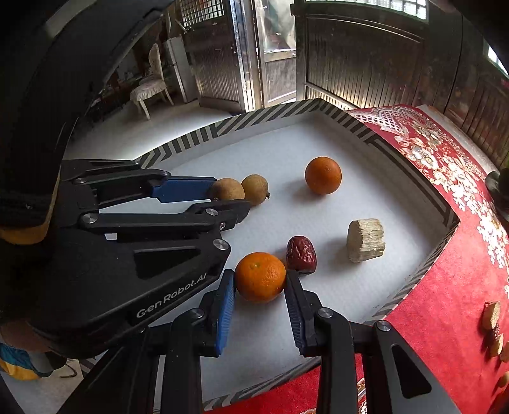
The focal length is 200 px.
As the crow flies, the red date seen at [301, 253] to the mandarin seen at [260, 276] is 3.4 cm.
For the red date seen at [301, 253], the width is 2.1 cm.
